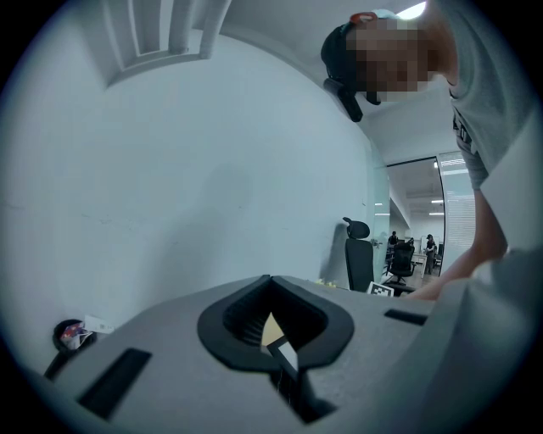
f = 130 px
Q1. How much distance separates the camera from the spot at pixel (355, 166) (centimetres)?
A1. Roughly 118.6 cm.

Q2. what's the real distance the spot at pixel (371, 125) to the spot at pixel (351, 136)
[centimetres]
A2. roughly 170.4 cm

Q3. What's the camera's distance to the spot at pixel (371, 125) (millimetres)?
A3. Depth: 1938 mm.

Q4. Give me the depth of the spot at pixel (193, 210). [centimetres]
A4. Roughly 50.6 cm from the viewpoint.

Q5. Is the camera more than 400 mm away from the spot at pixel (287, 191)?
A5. Yes

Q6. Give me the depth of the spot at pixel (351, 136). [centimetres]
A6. 119.7 cm, roughly.

